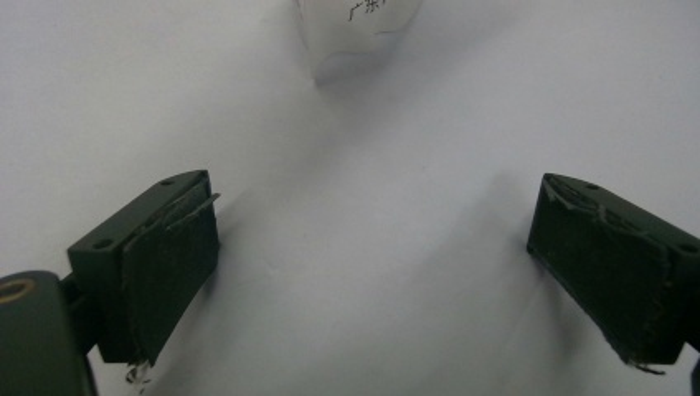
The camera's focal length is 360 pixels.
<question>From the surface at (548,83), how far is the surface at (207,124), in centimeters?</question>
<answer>11.8</answer>
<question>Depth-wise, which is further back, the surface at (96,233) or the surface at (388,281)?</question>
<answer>surface at (388,281)</answer>
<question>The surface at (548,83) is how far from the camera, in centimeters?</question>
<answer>12.6</answer>
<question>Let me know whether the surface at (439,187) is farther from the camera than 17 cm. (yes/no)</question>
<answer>no</answer>
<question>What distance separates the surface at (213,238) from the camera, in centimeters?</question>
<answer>9.3</answer>
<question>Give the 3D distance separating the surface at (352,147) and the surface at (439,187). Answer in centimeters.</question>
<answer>3.0</answer>
